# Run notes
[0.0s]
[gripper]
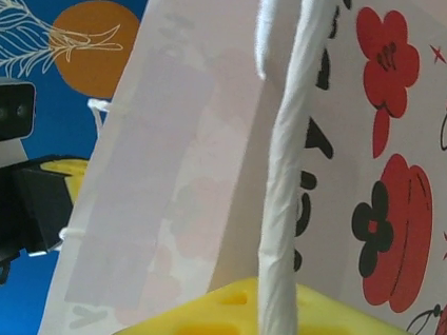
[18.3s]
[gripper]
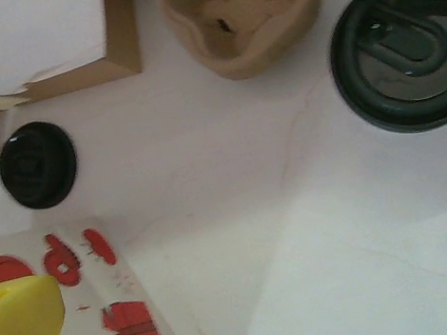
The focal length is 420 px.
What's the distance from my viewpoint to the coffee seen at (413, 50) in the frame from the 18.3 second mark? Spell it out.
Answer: Twenty centimetres.
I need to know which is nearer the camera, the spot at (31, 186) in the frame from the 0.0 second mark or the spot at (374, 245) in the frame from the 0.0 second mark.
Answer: The spot at (374, 245) in the frame from the 0.0 second mark.
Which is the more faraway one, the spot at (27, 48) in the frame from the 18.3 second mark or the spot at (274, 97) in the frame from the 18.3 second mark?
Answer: The spot at (27, 48) in the frame from the 18.3 second mark.
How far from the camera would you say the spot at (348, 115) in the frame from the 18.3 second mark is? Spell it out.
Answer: Thirty-three centimetres.
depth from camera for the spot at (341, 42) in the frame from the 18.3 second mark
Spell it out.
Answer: Twenty-two centimetres.
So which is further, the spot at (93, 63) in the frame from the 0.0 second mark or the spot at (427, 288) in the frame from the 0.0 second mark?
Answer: The spot at (93, 63) in the frame from the 0.0 second mark.
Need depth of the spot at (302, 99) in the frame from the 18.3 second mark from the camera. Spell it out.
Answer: Thirty-five centimetres.
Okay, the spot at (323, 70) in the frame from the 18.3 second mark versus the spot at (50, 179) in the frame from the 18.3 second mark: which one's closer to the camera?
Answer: The spot at (323, 70) in the frame from the 18.3 second mark.
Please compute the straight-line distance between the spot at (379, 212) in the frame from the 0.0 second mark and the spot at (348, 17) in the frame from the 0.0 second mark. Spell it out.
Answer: Seven centimetres.
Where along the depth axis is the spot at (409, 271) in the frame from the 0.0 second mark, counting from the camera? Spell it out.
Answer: Fifteen centimetres.
